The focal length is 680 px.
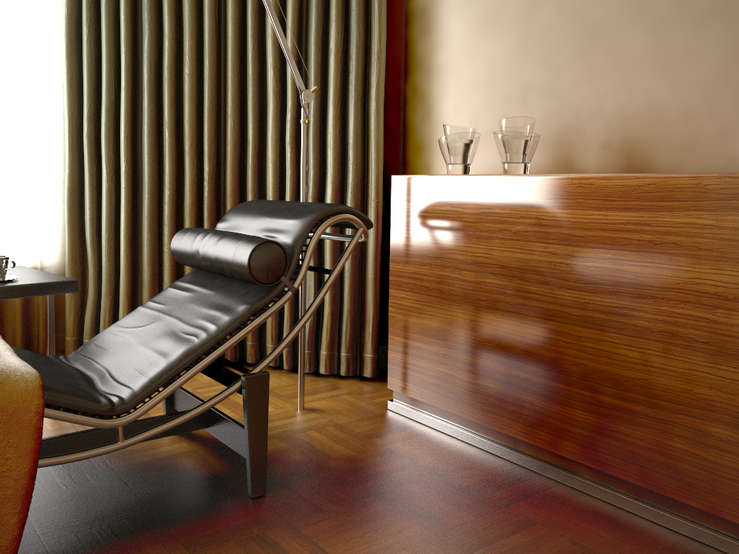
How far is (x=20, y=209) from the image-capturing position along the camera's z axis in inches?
122

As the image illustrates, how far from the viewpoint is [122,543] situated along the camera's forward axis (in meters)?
1.66

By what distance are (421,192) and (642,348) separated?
0.94 metres

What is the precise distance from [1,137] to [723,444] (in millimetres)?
3052

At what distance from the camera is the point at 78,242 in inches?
126

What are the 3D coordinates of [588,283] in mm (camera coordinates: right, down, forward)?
(605, 16, 1890)

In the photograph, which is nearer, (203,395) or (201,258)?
(201,258)

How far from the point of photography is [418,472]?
82.3 inches

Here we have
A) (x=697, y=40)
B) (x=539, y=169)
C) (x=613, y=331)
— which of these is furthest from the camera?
(x=539, y=169)

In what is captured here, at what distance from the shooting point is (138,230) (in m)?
3.15

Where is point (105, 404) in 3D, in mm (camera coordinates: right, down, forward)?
(-632, 305, 1661)

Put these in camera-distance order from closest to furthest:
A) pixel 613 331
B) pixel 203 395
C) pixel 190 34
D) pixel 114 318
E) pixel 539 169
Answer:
pixel 613 331
pixel 539 169
pixel 203 395
pixel 190 34
pixel 114 318

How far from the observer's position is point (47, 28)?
3.08 m

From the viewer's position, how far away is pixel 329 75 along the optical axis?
2.93m

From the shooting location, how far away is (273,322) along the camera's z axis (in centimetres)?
315

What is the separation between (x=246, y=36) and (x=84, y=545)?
2.23 meters

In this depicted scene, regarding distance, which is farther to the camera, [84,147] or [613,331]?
[84,147]

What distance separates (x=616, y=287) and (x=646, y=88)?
76 centimetres

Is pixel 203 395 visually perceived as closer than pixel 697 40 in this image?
No

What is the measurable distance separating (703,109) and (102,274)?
2555mm

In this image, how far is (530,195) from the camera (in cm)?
202

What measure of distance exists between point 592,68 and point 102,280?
2.35m

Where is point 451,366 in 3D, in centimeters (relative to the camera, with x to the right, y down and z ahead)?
(28, 30, 235)
